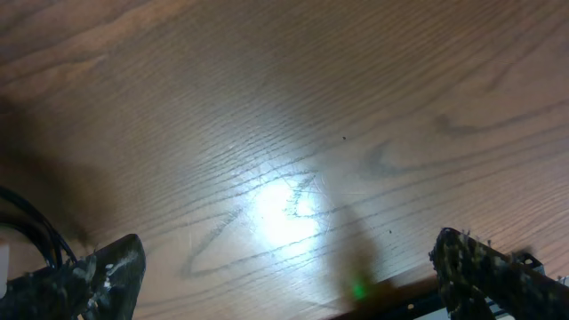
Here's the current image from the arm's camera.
> Need the farther of pixel (335, 98) and pixel (349, 283) from the camera.
1: pixel (335, 98) 2: pixel (349, 283)
2: pixel (349, 283)
> please estimate depth for pixel (478, 279)
1: 188 millimeters 2: 118 millimeters 3: 74 millimeters
3: 74 millimeters
> Which is the far one, pixel (66, 56) or pixel (110, 284)?
1: pixel (66, 56) 2: pixel (110, 284)
1: pixel (66, 56)
